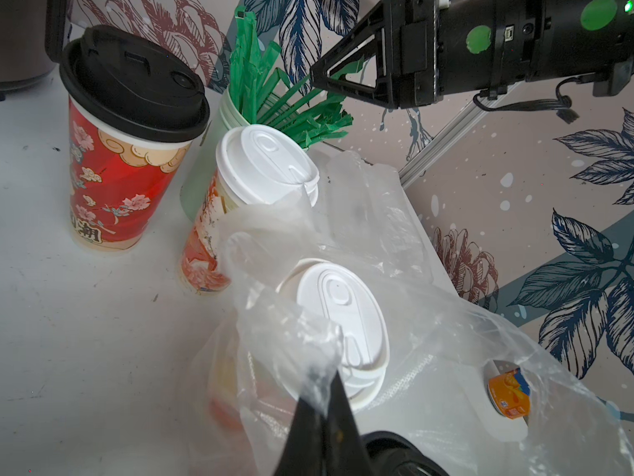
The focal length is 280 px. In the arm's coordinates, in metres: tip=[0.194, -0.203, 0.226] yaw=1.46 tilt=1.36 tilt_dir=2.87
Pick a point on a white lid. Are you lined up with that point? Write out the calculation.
White lid: at (264, 165)
Where the gripper would land if it went straight down: (144, 474)
Offset right in the image ≈ -0.026 m, ignoring height (the point only appears right of the landing spot because of the viewpoint)
Offset up in the image ≈ 0.143 m
Image right, in the arm's axes = (cos(yaw), sin(yaw)) = (cos(1.46), sin(1.46)) = (0.111, 0.994)
Image up, in the arm's axes = (-sin(yaw), cos(yaw)) = (-0.994, 0.111)
Move = offset right × image right + offset up × image up = -0.026 × (0.111, 0.994) + 0.143 × (-0.994, 0.111) = (-0.145, -0.010) m
New position = tip + move = (0.194, -0.203) + (-0.145, -0.010) = (0.049, -0.213) m
Distance to move = √((-0.145)² + (-0.010)²) = 0.145 m
Lined up (within 0.02 m)? 0.145 ≥ 0.02, so no
